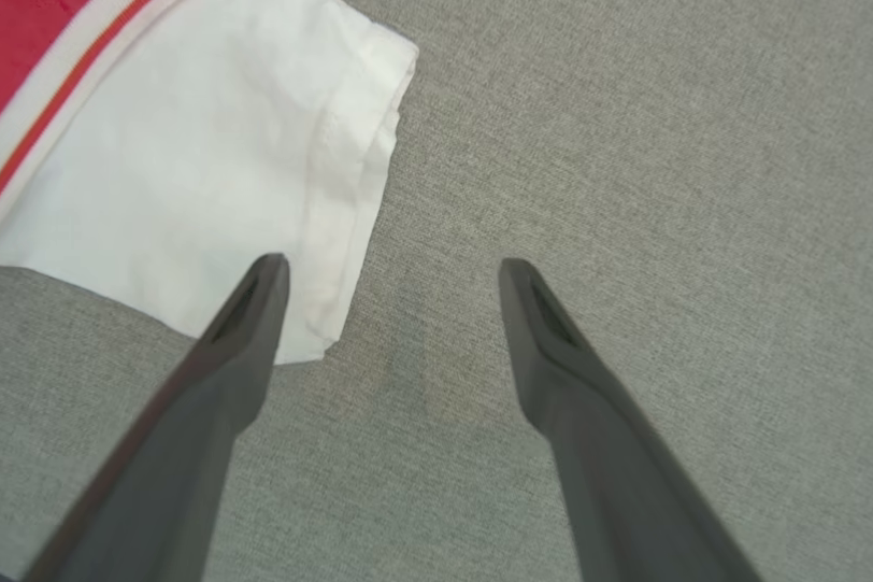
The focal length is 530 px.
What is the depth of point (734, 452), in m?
0.192
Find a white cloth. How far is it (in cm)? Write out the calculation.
Position in the image: (213, 168)
Edge pixels: (95, 92), (382, 193)
Span in pixels = √((382 - 95)² + (193 - 92)²) = 304 px
Actual span ≈ 9.4 cm
Depth = focal length × actual span / span in pixels = 530 × 9.4 / 304 = 16.4 cm
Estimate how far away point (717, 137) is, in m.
0.193
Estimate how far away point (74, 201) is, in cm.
16.7
